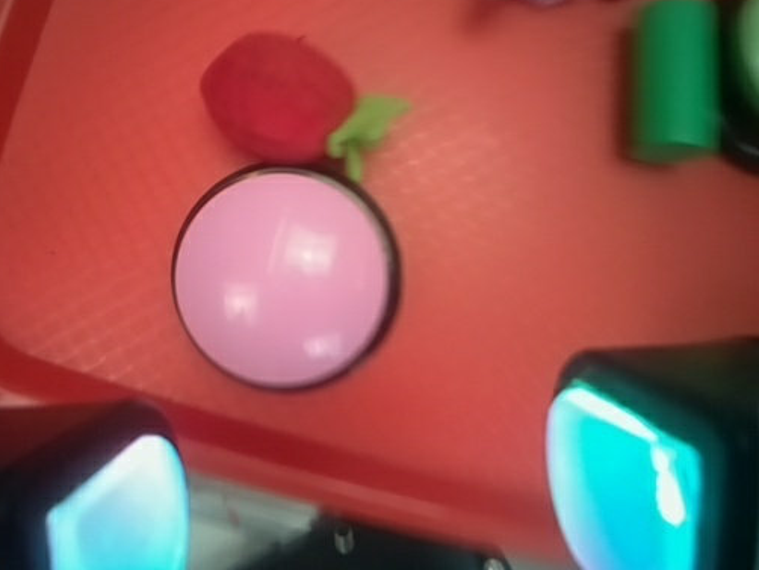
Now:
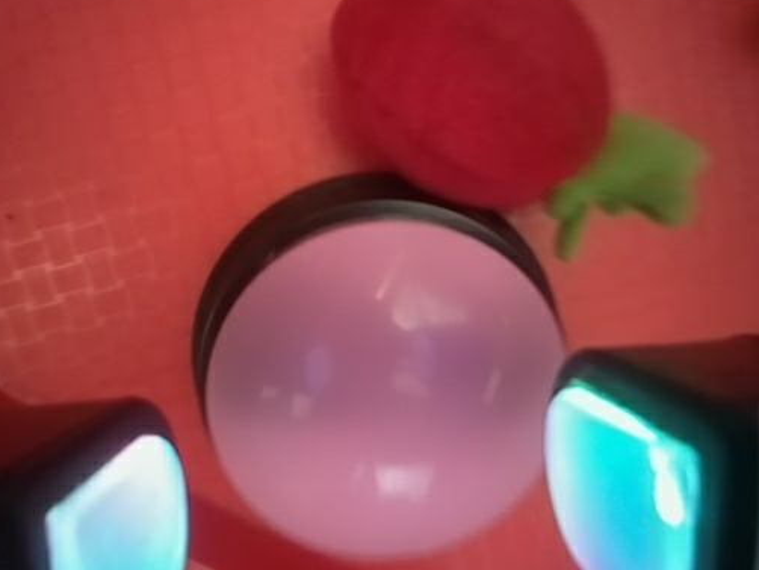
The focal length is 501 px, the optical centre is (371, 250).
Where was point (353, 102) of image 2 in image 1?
[216, 125]
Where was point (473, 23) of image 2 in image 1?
[251, 69]
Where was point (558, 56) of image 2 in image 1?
[296, 71]
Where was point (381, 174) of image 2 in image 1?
[254, 165]
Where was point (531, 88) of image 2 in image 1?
[287, 89]
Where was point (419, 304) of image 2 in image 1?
[277, 217]
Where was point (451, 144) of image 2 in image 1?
[261, 127]
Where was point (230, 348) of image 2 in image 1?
[183, 268]
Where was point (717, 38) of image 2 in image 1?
[442, 33]
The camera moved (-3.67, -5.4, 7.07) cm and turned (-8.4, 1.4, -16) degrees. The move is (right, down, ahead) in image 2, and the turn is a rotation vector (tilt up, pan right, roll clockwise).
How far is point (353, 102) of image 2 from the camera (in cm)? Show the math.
Same point in image 1: (216, 125)
Lens distortion: small
With the camera's turn undone = (216, 125) rotated by (8.4, -1.4, 16) degrees = (247, 0)
Parallax in x = 247 - 353 = -106 px
Pixels from centre = 247 - 371 = -124 px
Depth = (focal length · move right - pixels from centre · move ahead) / parallax = (501 · (-3.67) - (-124) · 7.07) / (-106) = (-1838.67 - (-876.68)) / (-106) = -961.99 / (-106) = 9.1 cm
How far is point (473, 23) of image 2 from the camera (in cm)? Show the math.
Same point in image 1: (251, 69)
Lens distortion: small
With the camera's turn undone = (251, 69) rotated by (8.4, -1.4, 16) degrees = (299, -51)
Parallax in x = 299 - 473 = -174 px
Pixels from centre = 299 - 371 = -72 px
Depth = (focal length · move right - pixels from centre · move ahead) / parallax = (501 · (-3.67) - (-72) · 7.07) / (-174) = (-1838.67 - (-509.04)) / (-174) = -1329.63 / (-174) = 7.6 cm
